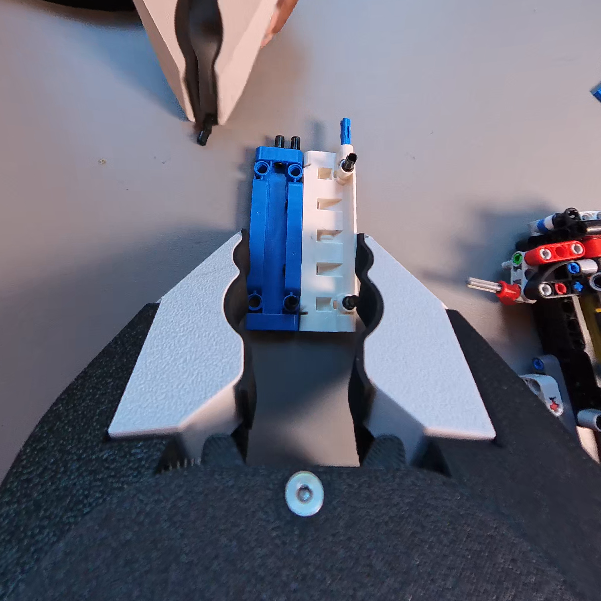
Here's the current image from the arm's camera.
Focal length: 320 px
What depth would a depth sensor at the camera report for the surface at 50,104? around 15.1 cm
Could you estimate how much farther the surface at 245,422 is from the camera than the surface at 418,488? around 8.6 cm
From this vantage point, how far off is the surface at 90,267? around 14.5 cm
Looking at this photo, what's the depth of the surface at 134,271? around 14.7 cm
Give me the depth of the surface at 391,160. around 16.6 cm
Depth of the surface at 466,380 from the viewer? around 7.3 cm
